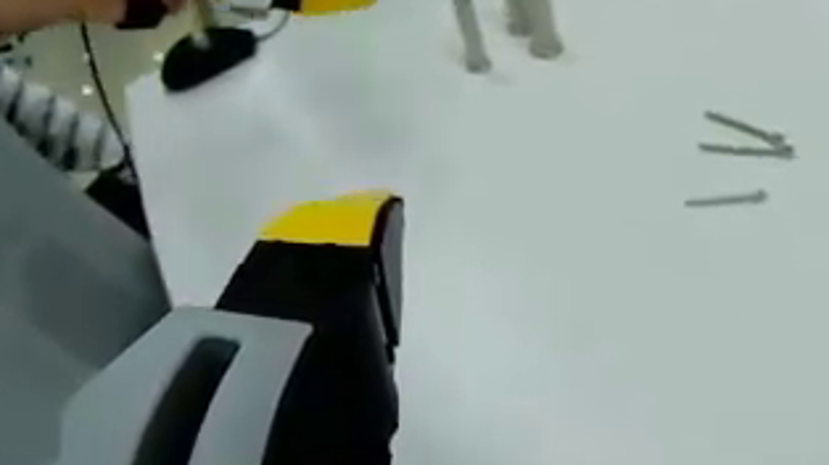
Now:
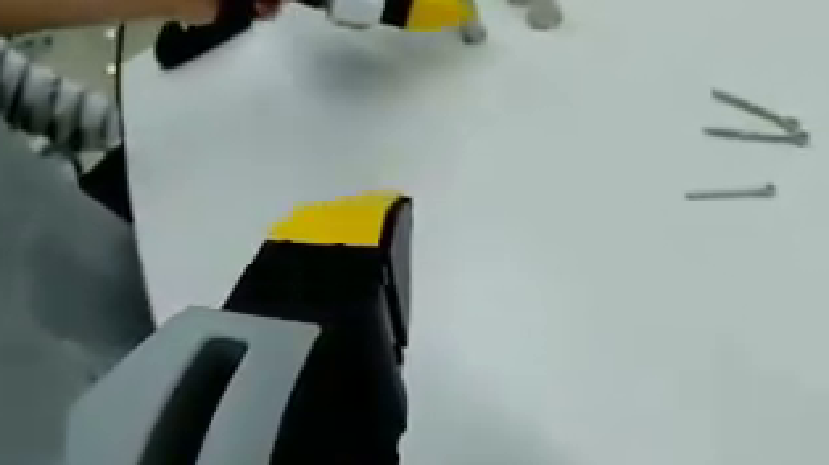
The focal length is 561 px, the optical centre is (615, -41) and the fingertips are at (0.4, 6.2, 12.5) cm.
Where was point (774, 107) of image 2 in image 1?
[761, 124]
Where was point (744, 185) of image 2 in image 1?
[736, 190]
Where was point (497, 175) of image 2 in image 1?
[504, 190]
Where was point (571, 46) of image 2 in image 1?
[571, 73]
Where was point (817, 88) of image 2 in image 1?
[799, 108]
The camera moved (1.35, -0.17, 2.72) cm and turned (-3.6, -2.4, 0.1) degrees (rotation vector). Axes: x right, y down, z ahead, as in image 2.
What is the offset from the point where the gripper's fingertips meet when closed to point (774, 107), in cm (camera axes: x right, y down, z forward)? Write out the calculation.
Match in image 1: (761, 124)
Lens distortion: too large to triangulate
Depth ≈ 28.0 cm
Right of the camera ≈ 8.4 cm
Down from the camera ≈ 7.8 cm
From the fingertips = (right, down, depth) - fingertips = (8.4, 7.8, 28.0) - (0.4, 6.2, 12.5) = (8.0, 1.6, 15.5) cm
If I closed now, would that point be between the fingertips? no
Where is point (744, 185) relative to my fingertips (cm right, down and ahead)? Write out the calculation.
Match in image 1: (736, 190)
Lens distortion: too large to triangulate
Depth ≈ 23.6 cm
Right of the camera ≈ 5.8 cm
Down from the camera ≈ 10.3 cm
From the fingertips = (right, down, depth) - fingertips = (5.8, 10.3, 23.6) - (0.4, 6.2, 12.5) = (5.4, 4.1, 11.1) cm
If I closed now, would that point be between the fingertips? no
